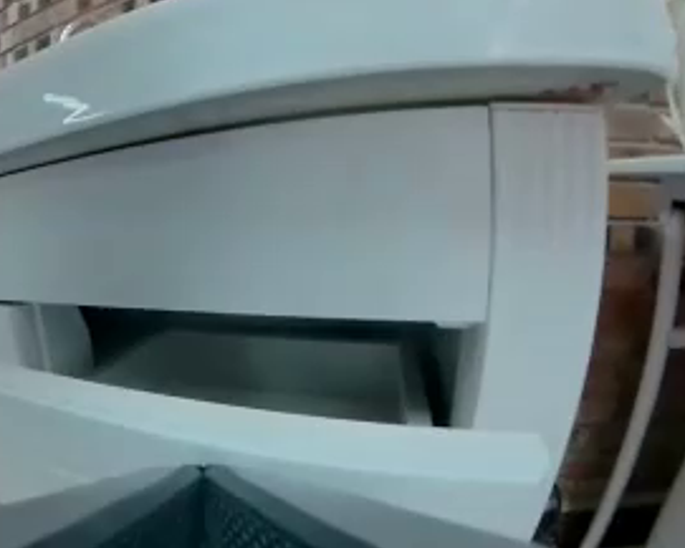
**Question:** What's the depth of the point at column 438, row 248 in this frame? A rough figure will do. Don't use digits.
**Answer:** sixteen centimetres

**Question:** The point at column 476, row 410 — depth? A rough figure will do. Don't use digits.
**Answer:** seventeen centimetres

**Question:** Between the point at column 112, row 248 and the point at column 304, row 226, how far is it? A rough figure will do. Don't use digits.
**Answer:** ten centimetres

